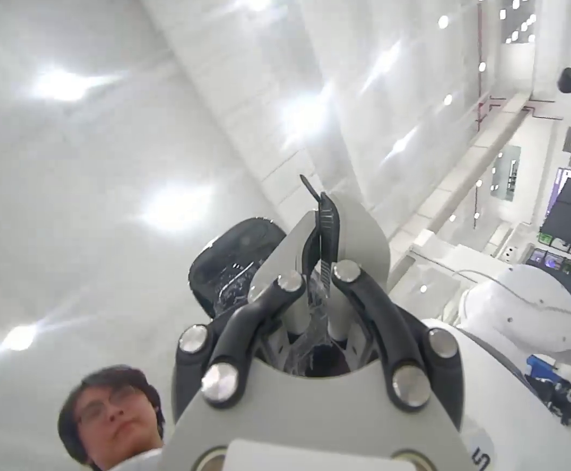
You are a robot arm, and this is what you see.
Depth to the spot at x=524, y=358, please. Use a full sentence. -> From the lens, the spot at x=524, y=358 is about 310 mm away.
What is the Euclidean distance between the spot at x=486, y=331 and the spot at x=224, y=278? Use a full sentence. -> Taking depth into account, the spot at x=486, y=331 and the spot at x=224, y=278 are 372 mm apart.
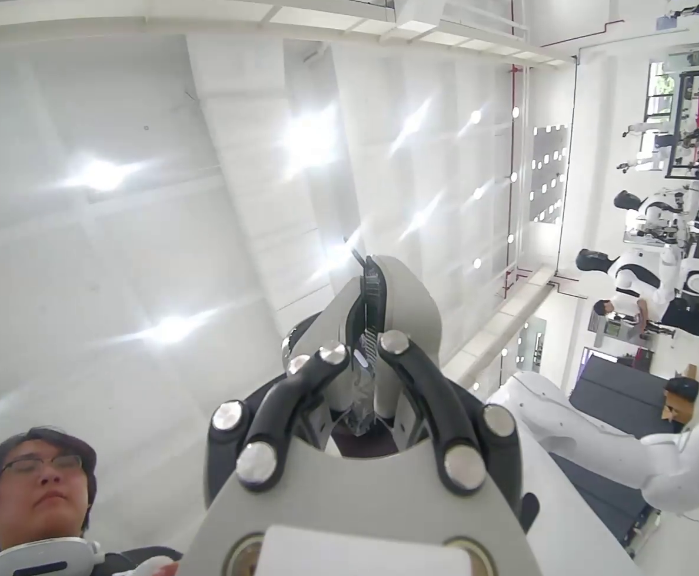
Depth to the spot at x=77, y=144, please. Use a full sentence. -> From the lens, the spot at x=77, y=144 is about 3331 mm away.
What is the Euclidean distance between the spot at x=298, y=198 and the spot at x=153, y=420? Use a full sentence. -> Taking depth into account, the spot at x=298, y=198 and the spot at x=153, y=420 are 4337 mm apart.
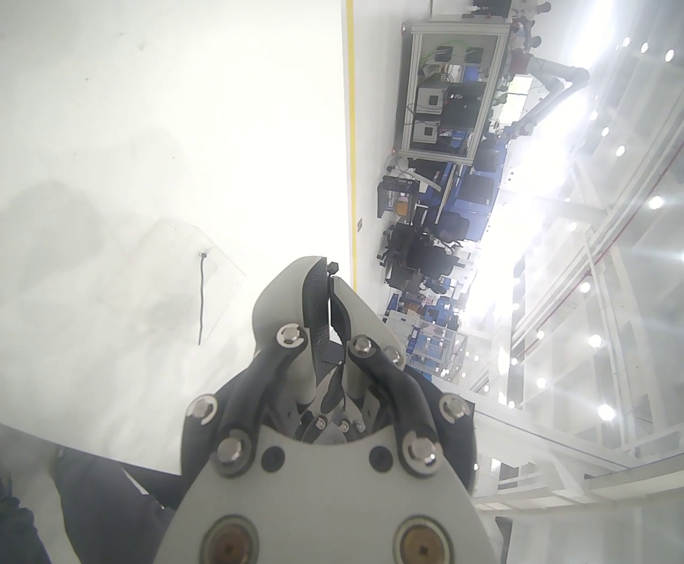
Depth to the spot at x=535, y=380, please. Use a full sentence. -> From the lens, the spot at x=535, y=380 is about 6428 mm away.
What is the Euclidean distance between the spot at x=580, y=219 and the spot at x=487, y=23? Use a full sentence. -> Taking depth into account, the spot at x=580, y=219 and the spot at x=487, y=23 are 6189 mm apart.
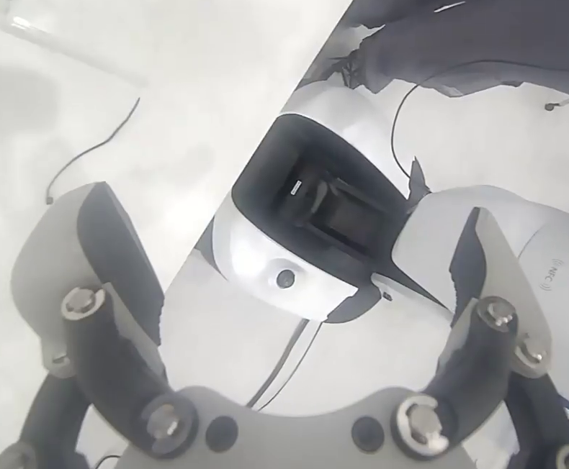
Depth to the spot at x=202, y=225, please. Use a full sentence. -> From the lens, the spot at x=202, y=225 is about 317 mm away.
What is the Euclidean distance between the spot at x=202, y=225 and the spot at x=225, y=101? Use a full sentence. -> Taking depth into account, the spot at x=202, y=225 and the spot at x=225, y=101 are 112 mm apart.
